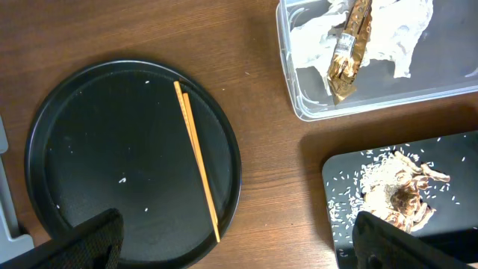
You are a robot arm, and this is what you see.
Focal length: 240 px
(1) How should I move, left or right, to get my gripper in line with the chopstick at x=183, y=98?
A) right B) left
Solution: B
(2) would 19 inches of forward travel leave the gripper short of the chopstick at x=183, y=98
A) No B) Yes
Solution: A
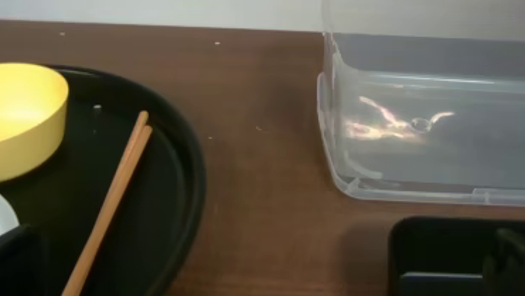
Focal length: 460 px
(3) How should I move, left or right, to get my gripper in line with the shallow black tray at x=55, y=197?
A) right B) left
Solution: B
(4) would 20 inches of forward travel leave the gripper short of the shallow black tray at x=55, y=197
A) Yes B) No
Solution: B
